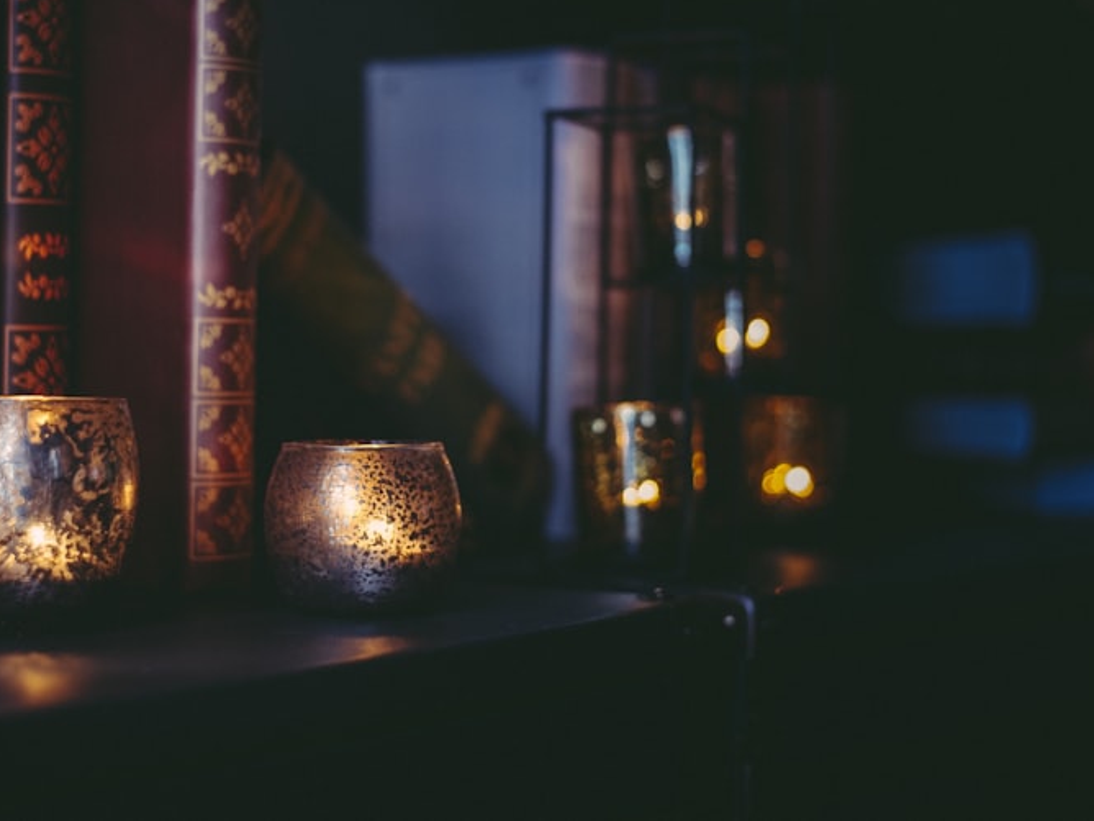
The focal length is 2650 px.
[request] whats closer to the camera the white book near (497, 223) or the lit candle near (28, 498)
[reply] the lit candle
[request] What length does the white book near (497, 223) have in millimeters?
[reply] Maybe 221 mm.
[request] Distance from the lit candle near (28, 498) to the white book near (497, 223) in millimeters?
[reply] Straight line: 411 mm.
